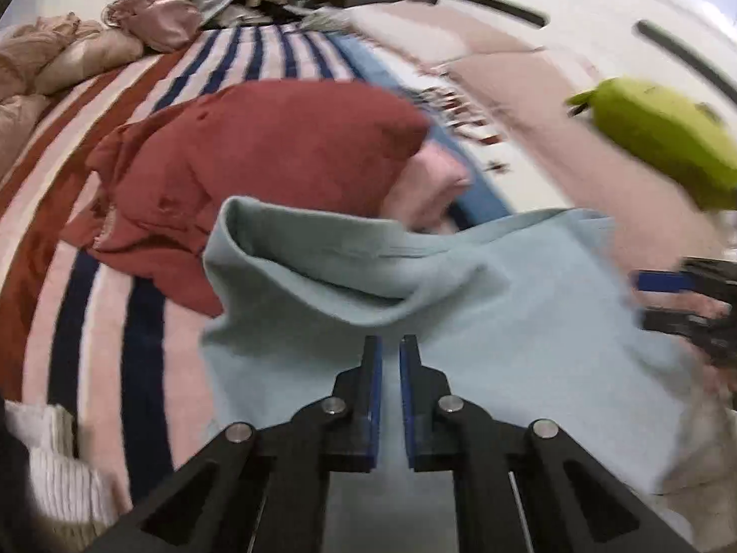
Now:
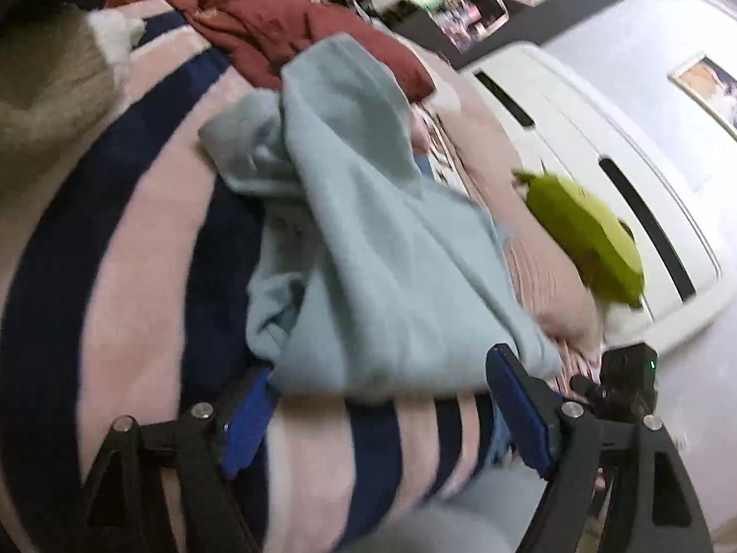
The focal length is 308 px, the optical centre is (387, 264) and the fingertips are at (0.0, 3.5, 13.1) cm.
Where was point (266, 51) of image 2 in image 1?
[182, 243]
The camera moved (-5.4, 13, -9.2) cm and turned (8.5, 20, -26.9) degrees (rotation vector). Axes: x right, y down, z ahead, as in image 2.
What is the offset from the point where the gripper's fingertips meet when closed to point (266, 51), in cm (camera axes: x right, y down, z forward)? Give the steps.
Match in image 1: (182, 243)
Lens distortion: large, but it has little effect on this depth
Without the rotation = (182, 243) rotated by (-8.5, -20, 26.9) degrees = (22, 136)
Disparity in x = 22 − 266 = -244 px
Pixels from centre = 22 − 387 = -365 px
Depth = (focal length × move right − pixels from centre × move ahead) ÷ disparity = (308 × (-5.4) − (-365) × (-9.2)) ÷ (-244) = (-1663.2 − 3358) ÷ (-244) = -5021.2 ÷ (-244) = 20.6 cm
Right of the camera ≈ -10.6 cm
Down from the camera ≈ -18.7 cm
From the fingertips = (right, down, depth) − fingertips = (-10.6, -18.7, 20.6) − (0.0, 3.5, 13.1) = (-10.6, -22.2, 7.5) cm
Is that point where the fingertips would close? no
